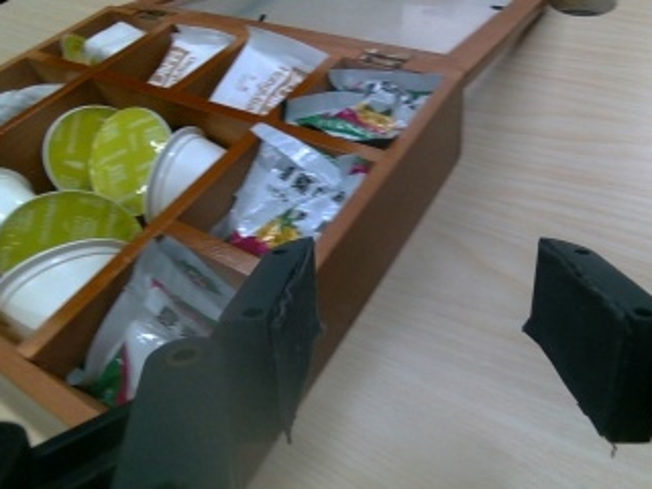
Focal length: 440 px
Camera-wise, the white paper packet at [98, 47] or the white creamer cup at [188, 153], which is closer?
the white creamer cup
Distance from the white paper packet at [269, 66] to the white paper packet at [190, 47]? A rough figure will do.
3 in
